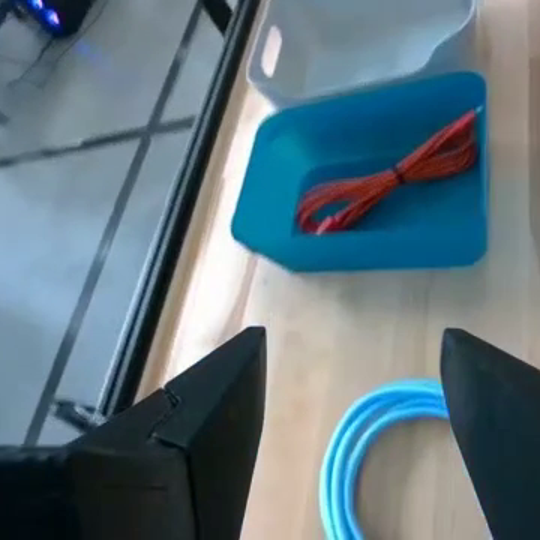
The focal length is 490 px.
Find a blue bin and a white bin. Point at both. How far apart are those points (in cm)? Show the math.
Blue bin: pixel (341, 137), depth ≈ 42.7 cm
White bin: pixel (354, 44), depth ≈ 52.7 cm
Difference across the image ≈ 13.2 cm
Depth difference = 52.7 - 42.7 = 10.0 cm
Total distance = √(difference across the image² + depth difference²) = √(13.2² + 10.0²) = 16.6 cm
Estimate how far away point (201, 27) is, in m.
2.726
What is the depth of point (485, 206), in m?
0.322
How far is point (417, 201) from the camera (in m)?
0.399
